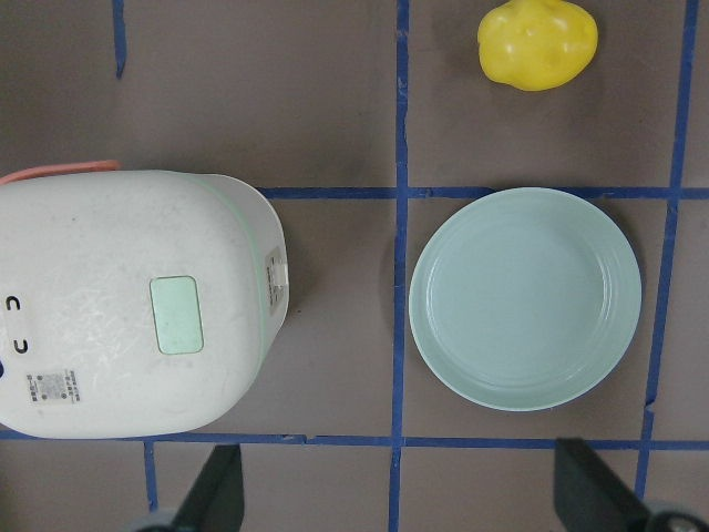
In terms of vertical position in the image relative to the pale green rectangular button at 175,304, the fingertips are further down.
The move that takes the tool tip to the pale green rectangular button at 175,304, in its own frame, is 4.5 in to the left, 1.0 in up and 5.3 in forward.
